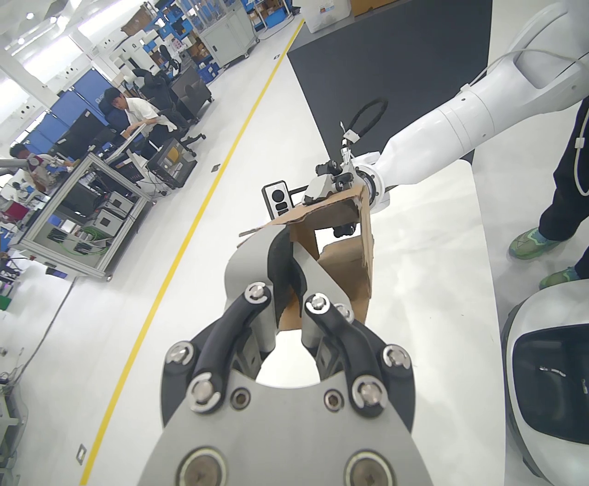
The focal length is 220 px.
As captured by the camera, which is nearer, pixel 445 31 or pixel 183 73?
pixel 445 31

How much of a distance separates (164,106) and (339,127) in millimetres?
3381

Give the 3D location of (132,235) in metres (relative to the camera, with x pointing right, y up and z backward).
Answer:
(-2.018, 0.131, -2.806)

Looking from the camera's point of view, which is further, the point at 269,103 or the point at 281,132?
the point at 269,103

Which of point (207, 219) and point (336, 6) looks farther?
point (207, 219)

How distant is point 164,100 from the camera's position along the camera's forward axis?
321.9 cm

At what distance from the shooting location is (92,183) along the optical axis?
3.162m

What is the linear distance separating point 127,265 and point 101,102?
2.807 metres

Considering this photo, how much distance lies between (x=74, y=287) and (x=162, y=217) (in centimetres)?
180.1

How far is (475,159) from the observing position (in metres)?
1.220

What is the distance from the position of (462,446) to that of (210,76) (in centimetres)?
702.3

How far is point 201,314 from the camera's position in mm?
1597

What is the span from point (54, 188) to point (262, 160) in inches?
102.72

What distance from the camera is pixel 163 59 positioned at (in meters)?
3.907

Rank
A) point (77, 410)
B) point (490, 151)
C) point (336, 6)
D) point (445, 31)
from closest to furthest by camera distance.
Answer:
1. point (445, 31)
2. point (336, 6)
3. point (490, 151)
4. point (77, 410)

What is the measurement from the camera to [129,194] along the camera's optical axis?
2.810m

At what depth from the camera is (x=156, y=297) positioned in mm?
1926

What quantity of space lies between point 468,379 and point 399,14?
1091 mm

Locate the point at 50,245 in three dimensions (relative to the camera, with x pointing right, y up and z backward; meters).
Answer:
(-2.429, 0.004, -2.103)

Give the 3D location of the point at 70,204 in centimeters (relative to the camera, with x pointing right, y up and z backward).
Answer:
(-267.7, 51.1, -256.4)

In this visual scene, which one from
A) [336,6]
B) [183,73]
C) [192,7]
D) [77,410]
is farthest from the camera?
[192,7]

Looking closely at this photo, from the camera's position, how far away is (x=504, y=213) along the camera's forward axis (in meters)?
1.021

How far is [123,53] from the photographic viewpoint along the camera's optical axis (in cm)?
314.9
